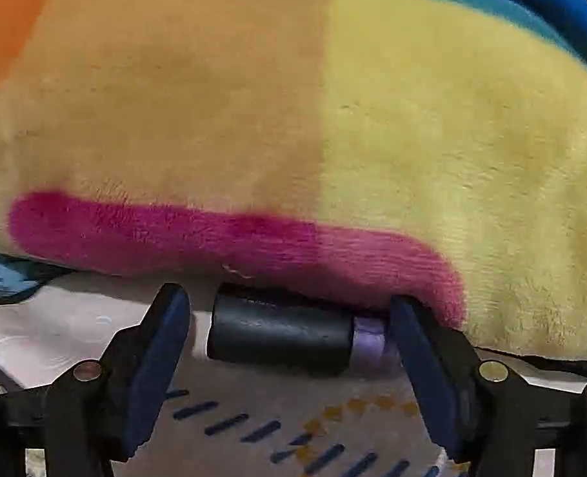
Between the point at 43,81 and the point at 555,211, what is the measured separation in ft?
0.482

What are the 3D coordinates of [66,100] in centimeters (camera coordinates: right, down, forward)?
(-6.2, -3.6, 9.0)

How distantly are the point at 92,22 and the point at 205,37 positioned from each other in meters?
0.036

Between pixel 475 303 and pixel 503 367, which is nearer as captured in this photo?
pixel 503 367

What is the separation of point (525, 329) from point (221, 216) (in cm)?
9.6

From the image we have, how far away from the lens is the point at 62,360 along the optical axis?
0.113 meters

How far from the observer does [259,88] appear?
0.088 meters

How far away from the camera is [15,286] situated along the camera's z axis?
0.419 feet

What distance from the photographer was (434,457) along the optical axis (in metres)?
0.104

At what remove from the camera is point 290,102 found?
88 millimetres

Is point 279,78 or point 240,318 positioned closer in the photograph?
point 279,78

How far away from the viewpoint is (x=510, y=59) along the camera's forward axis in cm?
8.6

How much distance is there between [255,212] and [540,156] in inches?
2.96

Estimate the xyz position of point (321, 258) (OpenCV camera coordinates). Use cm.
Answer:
(0.7, 0.5, 9.6)

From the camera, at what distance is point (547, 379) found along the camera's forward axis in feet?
0.380

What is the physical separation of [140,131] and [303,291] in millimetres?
60

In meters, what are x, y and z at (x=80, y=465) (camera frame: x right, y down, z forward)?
(-0.035, 0.039, 0.052)

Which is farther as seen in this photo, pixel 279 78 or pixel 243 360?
pixel 243 360

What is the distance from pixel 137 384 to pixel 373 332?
0.065m

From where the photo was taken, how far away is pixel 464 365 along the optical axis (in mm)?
79

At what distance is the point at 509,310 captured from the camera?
0.342ft
